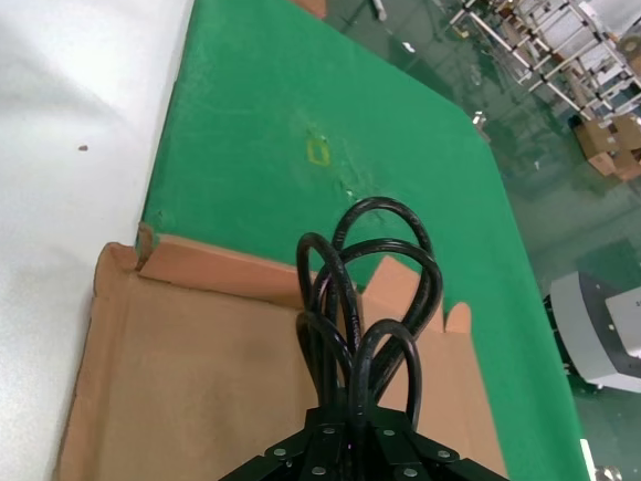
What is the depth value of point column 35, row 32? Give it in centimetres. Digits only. 39
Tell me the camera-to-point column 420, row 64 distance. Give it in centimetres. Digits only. 308
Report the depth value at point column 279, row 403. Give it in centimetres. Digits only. 34
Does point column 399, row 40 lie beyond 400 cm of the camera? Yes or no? No
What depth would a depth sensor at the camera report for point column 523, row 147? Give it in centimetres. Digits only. 339
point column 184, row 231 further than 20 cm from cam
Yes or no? Yes
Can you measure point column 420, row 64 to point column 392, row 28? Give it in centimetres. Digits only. 34
